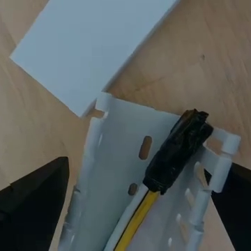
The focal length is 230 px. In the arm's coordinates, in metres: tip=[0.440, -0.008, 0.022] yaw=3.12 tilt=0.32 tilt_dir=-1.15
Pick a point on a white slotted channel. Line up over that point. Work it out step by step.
White slotted channel: at (113, 139)
Where the gripper would land: (137, 162)
Error right in the picture ≈ -0.012 m
Error up in the picture ≈ 0.013 m
Picture right, in the arm's axes = (cos(yaw), sin(yaw)) = (cos(3.12), sin(3.12)) = (-1.000, 0.022)
Picture up, in the arm's axes = (-sin(yaw), cos(yaw)) = (-0.022, -1.000)
Move = error right × picture right + error up × picture up = -0.012 × (-1.000, 0.022) + 0.013 × (-0.022, -1.000) = (0.012, -0.013) m
New position = tip + move = (0.440, -0.008) + (0.012, -0.013) = (0.452, -0.021) m
Distance to move = √(0.012² + (-0.013)²) = 0.018 m
Lined up already (within 0.02 m)? 0.018 < 0.02, so yes
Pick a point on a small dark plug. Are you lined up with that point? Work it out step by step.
Small dark plug: at (178, 151)
Where the gripper would land: (137, 162)
Error right in the picture ≈ 0.019 m
Error up in the picture ≈ 0.009 m
Picture right, in the arm's axes = (cos(yaw), sin(yaw)) = (cos(3.12), sin(3.12)) = (-1.000, 0.022)
Picture up, in the arm's axes = (-sin(yaw), cos(yaw)) = (-0.022, -1.000)
Move = error right × picture right + error up × picture up = 0.019 × (-1.000, 0.022) + 0.009 × (-0.022, -1.000) = (-0.019, -0.009) m
New position = tip + move = (0.440, -0.008) + (-0.019, -0.009) = (0.421, -0.017) m
Distance to move = √((-0.019)² + (-0.009)²) = 0.021 m
Lined up (within 0.02 m)? 0.021 ≥ 0.02, so no
